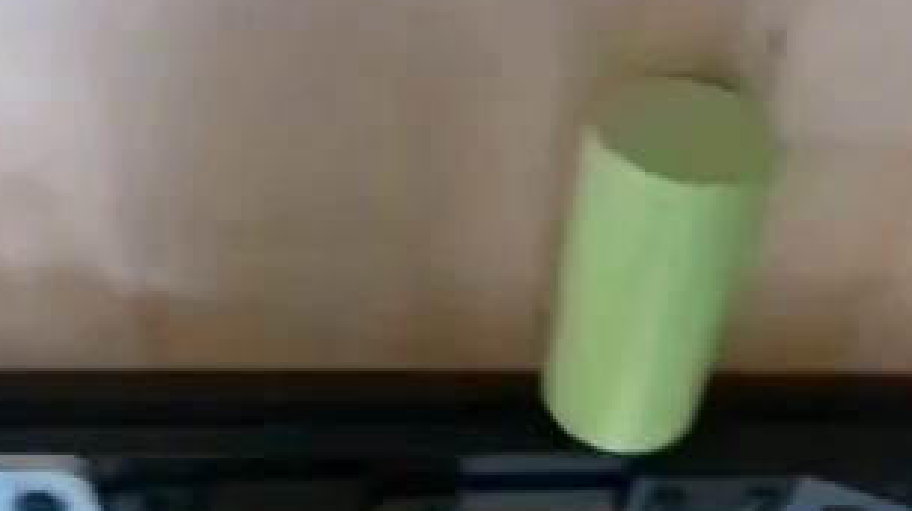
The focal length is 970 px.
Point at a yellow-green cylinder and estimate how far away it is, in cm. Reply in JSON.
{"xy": [675, 150], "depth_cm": 14.3}
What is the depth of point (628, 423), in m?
0.174
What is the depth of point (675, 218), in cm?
14.3
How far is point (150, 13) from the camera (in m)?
0.135
